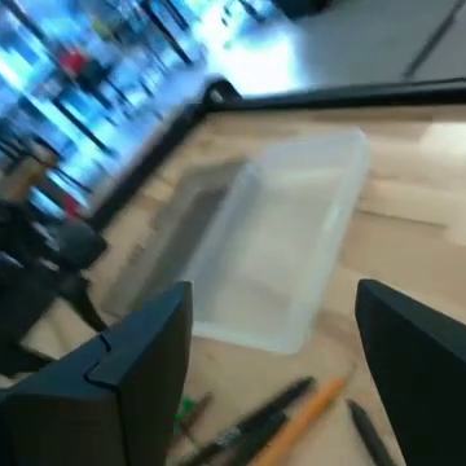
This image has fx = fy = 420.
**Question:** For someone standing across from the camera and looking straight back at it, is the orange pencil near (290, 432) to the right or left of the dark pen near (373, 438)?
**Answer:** Right.

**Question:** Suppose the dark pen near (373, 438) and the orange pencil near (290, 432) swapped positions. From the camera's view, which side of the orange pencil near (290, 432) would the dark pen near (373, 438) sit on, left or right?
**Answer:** Left.

